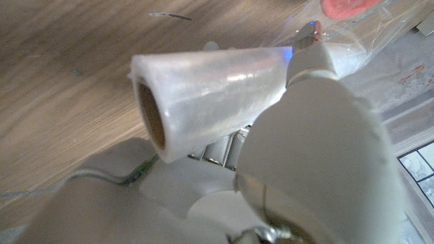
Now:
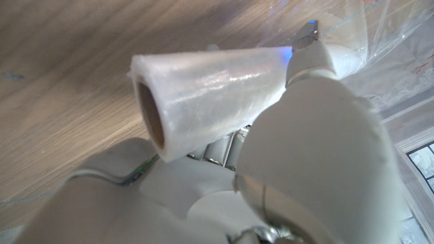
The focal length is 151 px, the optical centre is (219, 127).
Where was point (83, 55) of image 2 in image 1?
[124, 59]
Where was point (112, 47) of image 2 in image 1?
[145, 53]
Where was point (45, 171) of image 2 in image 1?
[69, 162]
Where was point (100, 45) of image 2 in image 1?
[137, 52]
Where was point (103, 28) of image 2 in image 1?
[142, 40]
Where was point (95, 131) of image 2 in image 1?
[117, 125]
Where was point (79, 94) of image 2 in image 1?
[114, 90]
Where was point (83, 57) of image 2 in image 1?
[124, 60]
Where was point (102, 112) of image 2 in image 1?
[127, 107]
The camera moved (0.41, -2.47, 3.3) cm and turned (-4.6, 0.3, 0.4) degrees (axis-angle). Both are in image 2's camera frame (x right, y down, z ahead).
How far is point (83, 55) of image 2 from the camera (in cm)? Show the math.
Same point in image 1: (124, 59)
Lens distortion: small, but non-square pixels can throw off triangulation
Depth ≈ 10.7 cm
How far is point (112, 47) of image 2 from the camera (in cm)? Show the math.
Same point in image 1: (145, 53)
Lens distortion: small, but non-square pixels can throw off triangulation
Depth ≈ 11.1 cm
